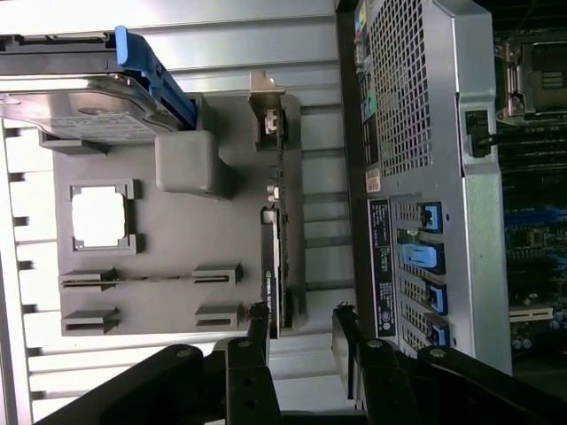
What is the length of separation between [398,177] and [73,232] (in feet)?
0.875

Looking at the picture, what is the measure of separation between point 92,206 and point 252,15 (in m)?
0.216

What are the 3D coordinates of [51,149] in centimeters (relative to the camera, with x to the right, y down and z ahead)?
(-18.6, -5.5, 27.8)

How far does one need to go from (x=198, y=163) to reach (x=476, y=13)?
13.6 centimetres

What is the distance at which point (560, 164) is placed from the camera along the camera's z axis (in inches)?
11.58

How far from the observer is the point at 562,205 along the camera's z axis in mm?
297

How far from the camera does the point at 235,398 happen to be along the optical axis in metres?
0.077

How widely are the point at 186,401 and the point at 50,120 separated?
19.9 cm

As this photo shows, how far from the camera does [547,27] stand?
289 millimetres

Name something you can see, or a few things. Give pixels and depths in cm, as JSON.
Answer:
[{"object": "hard drive", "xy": [81, 106], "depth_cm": 18.6}, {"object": "holder", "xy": [178, 302], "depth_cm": 30.6}, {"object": "case", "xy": [416, 133], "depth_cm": 18.8}, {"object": "gpu", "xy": [273, 266], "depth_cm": 23.3}]

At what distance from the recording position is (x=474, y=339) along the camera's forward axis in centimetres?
14.7

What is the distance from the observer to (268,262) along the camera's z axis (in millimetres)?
235

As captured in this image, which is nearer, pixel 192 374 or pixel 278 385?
pixel 192 374

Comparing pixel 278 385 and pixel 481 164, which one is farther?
pixel 278 385

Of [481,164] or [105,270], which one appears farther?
[105,270]

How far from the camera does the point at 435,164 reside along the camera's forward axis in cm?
16.9

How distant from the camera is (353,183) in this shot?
0.971ft

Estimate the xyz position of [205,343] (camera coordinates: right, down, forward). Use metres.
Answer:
(-0.070, 0.116, 0.317)
